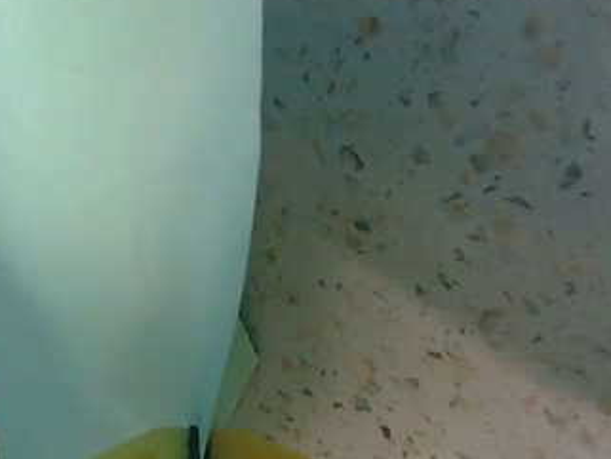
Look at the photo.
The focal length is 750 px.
From where the picture was taken, the spot at pixel 379,208 is about 11.4cm away.
The difference in camera distance, the spot at pixel 354,435 minus the spot at pixel 54,54, is 2.4cm.
Of the spot at pixel 286,366 and the spot at pixel 547,212, the more remote from the camera is the spot at pixel 286,366.
A straight line from the spot at pixel 157,75 to the spot at pixel 54,54 would be 1.6cm long.
From the spot at pixel 379,208 to the spot at pixel 286,366 it is 3.9cm.
The camera's distance to the spot at pixel 157,75 comes out to 10.7cm.
